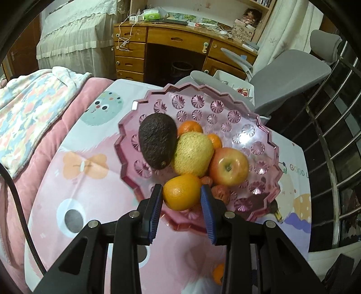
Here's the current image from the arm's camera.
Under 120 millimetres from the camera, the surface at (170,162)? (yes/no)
no

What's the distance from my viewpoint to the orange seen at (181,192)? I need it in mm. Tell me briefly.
Somewhere near 110 millimetres.

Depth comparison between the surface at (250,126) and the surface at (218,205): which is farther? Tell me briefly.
The surface at (250,126) is deeper.

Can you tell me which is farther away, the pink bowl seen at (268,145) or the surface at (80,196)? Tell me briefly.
The pink bowl seen at (268,145), it's more distant.

